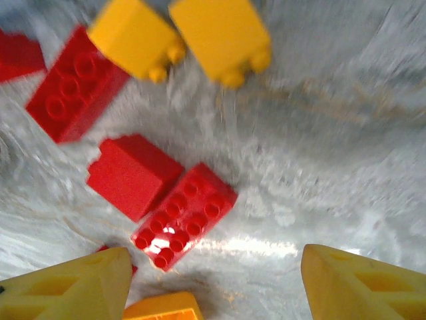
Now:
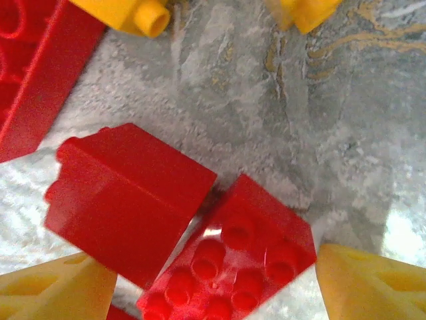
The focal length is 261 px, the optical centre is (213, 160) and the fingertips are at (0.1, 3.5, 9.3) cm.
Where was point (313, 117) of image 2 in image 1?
[239, 131]
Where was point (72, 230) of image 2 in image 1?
[103, 188]
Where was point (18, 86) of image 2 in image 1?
[83, 103]
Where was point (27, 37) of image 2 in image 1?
[94, 79]
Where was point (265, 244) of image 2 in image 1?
[206, 197]
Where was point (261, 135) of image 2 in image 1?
[212, 140]
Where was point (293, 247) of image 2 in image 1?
[220, 198]
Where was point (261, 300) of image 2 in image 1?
[202, 229]
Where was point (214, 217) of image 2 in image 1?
[181, 181]
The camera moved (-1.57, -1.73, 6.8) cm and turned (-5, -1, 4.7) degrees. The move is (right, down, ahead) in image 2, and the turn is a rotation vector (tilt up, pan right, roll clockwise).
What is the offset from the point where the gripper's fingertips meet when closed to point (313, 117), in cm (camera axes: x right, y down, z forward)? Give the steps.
Match in image 1: (239, 131)
Lens distortion: small
Corrected for the turn = (239, 131) rotated by (5, 1, -4.7) degrees = (241, 105)
Parallax in x = 241 - 313 = -72 px
Pixels from centre = 241 - 213 = 28 px
Depth = (focal length · move right - pixels from centre · move ahead) / parallax = (261 · (-1.57) - 28 · 6.8) / (-72) = (-409.77 - 190.4) / (-72) = -600.17 / (-72) = 8.3 cm
Right of the camera = (x - centre x) · depth / focal length = (313 - 213) · 8.3 / 261 = 3.2 cm
Down from the camera = (y - centre y) · depth / focal length = (117 - 160) · 8.3 / 261 = -1.4 cm
Offset = (right, down, depth) - fingertips = (3.2, -1.4, 8.3) - (0.1, 3.5, 9.3) = (3.1, -4.9, -1.0) cm
Would the fingertips close on that exact spot? no
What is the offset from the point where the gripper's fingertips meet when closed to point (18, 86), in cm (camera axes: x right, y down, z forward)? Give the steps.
Match in image 1: (83, 103)
Lens distortion: small
Corrected for the turn = (83, 103) rotated by (5, 1, -4.7) degrees = (81, 90)
Parallax in x = 81 - 18 = 63 px
Pixels from centre = 81 - 213 = -132 px
Depth = (focal length · move right - pixels from centre · move ahead) / parallax = (261 · (-1.57) - (-132) · 6.8) / 63 = (-409.77 - (-897.6)) / 63 = 487.83 / 63 = 7.7 cm
Right of the camera = (x - centre x) · depth / focal length = (18 - 213) · 7.7 / 261 = -5.8 cm
Down from the camera = (y - centre y) · depth / focal length = (86 - 160) · 7.7 / 261 = -2.2 cm
Offset = (right, down, depth) - fingertips = (-5.8, -2.2, 7.7) - (0.1, 3.5, 9.3) = (-5.9, -5.7, -1.6) cm
Would the fingertips close on that exact spot? no
